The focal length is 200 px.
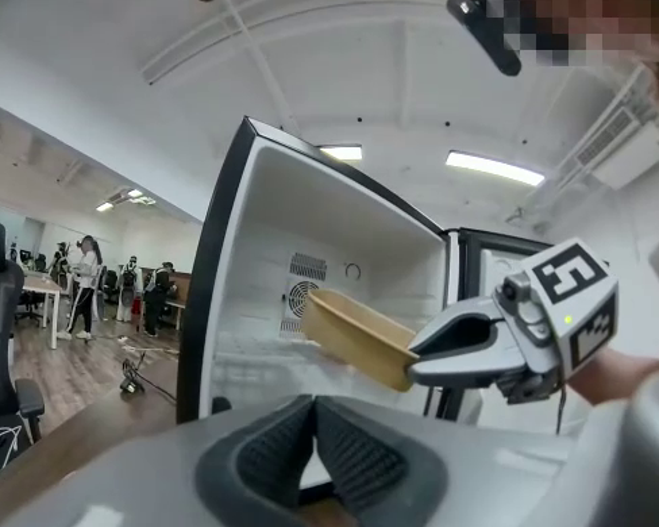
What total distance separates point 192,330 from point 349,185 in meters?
0.252

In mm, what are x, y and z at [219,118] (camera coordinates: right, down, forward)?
(-1549, -2202, 2494)

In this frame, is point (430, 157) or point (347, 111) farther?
point (430, 157)

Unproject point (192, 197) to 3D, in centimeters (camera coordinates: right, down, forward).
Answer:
(-214.9, -111.4, 282.9)

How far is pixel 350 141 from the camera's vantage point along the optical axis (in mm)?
2798

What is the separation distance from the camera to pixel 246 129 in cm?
20.3

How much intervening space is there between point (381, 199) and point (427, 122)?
9.354ft

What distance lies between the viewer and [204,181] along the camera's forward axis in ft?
9.931

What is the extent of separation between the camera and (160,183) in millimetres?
2241

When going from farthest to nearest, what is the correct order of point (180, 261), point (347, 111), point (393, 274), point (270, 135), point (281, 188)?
1. point (180, 261)
2. point (347, 111)
3. point (393, 274)
4. point (281, 188)
5. point (270, 135)

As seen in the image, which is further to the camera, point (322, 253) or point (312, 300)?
point (322, 253)

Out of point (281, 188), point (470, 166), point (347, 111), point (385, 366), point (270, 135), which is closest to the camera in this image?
point (385, 366)

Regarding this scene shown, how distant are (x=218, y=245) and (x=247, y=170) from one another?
0.086 m

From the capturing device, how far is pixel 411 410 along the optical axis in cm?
33.0

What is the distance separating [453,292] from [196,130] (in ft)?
12.826

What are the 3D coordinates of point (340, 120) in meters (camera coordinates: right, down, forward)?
(0.175, -1.912, 2.510)

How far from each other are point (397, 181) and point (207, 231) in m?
3.696

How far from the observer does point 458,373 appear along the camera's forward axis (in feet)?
0.456

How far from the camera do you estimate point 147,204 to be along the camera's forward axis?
3286 mm

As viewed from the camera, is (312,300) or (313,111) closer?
(312,300)

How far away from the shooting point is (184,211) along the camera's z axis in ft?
8.932

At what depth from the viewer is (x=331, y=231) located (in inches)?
16.21

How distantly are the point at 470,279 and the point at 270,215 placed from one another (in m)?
0.382
